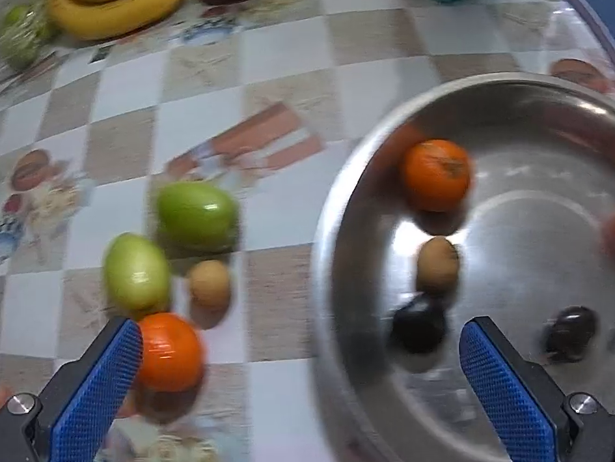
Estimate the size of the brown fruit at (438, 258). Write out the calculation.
Real span ≈ 2.8 cm
Opposite edges: (438, 236), (438, 296)
Apparent span = 296 − 236 = 60 px
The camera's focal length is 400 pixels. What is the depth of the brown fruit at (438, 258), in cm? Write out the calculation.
Depth = focal length × real span ÷ apparent span = 400 × 2.8 ÷ 60 = 18.7 cm
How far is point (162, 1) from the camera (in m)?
0.32
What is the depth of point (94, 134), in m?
0.28
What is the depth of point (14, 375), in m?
0.21
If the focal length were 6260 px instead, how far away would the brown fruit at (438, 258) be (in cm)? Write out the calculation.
Depth = focal length × real span ÷ apparent span = 6260 × 2.8 ÷ 60 = 292.1 cm
